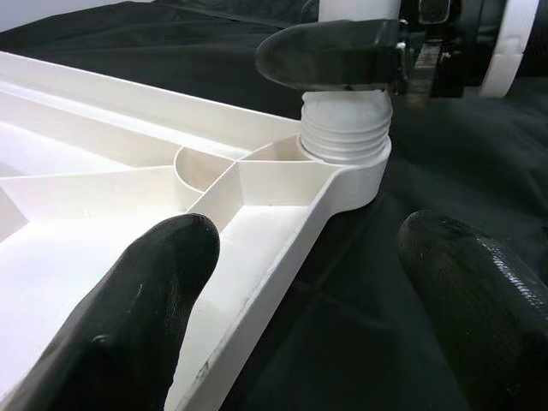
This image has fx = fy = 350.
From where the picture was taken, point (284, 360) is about 15.5 centimeters away.
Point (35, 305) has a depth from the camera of 16.8 centimeters.
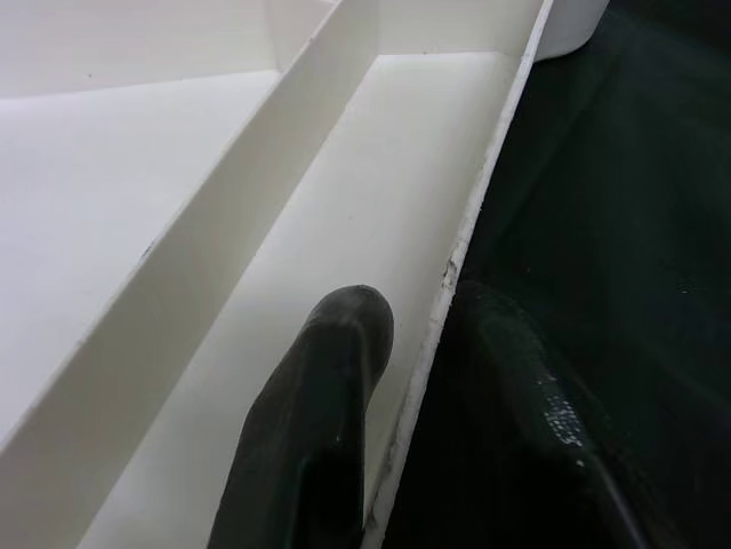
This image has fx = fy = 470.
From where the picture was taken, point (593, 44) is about 19.7 centimeters away.
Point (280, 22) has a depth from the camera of 20.1 centimeters.
